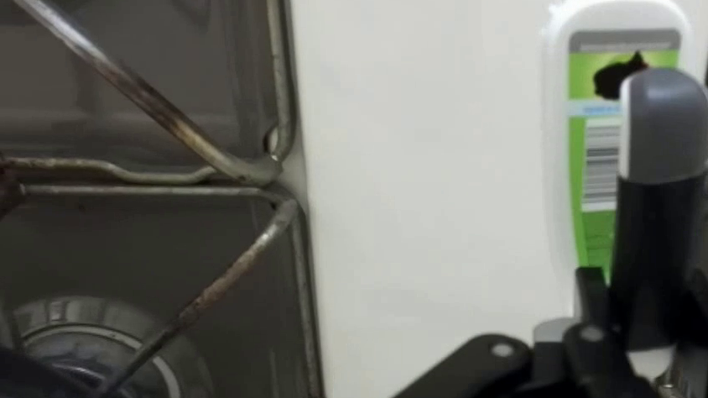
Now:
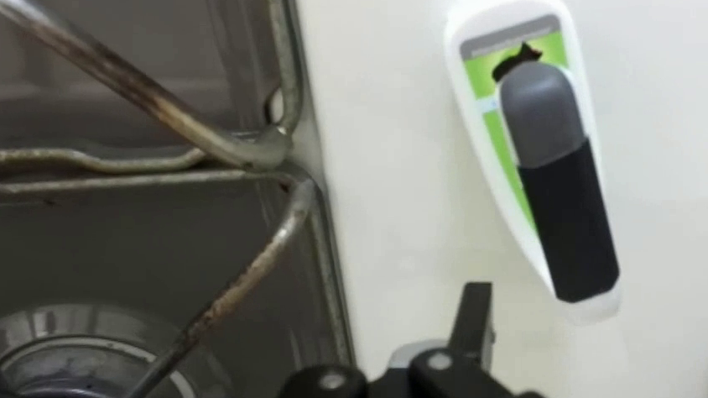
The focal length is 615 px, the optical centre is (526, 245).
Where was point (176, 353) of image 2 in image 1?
[166, 333]
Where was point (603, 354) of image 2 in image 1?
hidden
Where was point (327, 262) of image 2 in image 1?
[303, 272]
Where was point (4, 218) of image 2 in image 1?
[42, 217]
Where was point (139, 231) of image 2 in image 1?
[150, 236]
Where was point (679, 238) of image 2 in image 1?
hidden
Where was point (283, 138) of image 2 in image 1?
[274, 163]
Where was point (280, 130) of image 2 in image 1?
[273, 157]
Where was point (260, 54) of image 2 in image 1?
[264, 97]
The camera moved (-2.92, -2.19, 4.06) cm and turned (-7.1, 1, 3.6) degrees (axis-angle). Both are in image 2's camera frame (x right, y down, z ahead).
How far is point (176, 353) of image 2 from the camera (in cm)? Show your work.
Same point in image 1: (166, 333)
Lens distortion: small
Without the rotation = (166, 333) rotated by (7.1, -1, -3.6) degrees = (160, 279)
Disparity in y = 279 − 353 = -74 px
Pixels from centre = 279 − 245 = 34 px
Depth = (focal length × move down − pixels from centre × move ahead) ÷ disparity = (615 × (-2.19) − 34 × 4.06) ÷ (-74) = (-1346.85 − 138.04) ÷ (-74) = -1484.89 ÷ (-74) = 20.1 cm
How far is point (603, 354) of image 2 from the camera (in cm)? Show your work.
Same point in image 1: hidden, so can't triangulate
Depth by eye ≈ 27.9 cm
